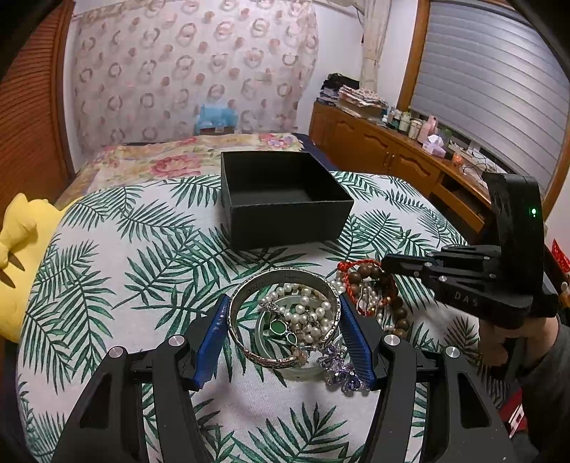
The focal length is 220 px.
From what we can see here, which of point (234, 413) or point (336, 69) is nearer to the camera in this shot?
point (234, 413)

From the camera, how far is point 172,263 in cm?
19.7

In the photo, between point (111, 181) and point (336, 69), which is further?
point (336, 69)

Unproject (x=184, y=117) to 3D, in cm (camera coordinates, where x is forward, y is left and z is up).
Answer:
(158.6, 90.2, 112.5)

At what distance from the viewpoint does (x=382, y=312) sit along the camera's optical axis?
0.629 feet

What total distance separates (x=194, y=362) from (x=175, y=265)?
0.149 meters

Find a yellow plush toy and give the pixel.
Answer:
(18, 242)

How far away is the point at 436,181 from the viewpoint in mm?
1015

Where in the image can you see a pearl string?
[314, 313]

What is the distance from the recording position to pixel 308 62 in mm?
1568

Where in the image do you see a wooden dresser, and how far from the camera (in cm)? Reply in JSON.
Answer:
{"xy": [392, 157], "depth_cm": 127.6}

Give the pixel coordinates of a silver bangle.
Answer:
(246, 342)

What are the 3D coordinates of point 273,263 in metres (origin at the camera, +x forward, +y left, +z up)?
(0.219, 0.012, -0.020)

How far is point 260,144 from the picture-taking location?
124.5cm

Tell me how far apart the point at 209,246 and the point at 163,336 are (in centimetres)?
10.5

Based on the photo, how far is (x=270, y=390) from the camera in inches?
5.20

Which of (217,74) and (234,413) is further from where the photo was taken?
(217,74)

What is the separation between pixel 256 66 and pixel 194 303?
6.922 feet

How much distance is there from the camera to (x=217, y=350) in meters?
0.088

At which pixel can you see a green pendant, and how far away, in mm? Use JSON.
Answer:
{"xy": [276, 326], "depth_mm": 166}

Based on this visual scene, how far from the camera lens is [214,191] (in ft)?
0.962

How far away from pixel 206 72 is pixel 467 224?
7.351ft

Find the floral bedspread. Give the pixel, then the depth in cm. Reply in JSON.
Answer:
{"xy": [178, 157], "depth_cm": 100.7}
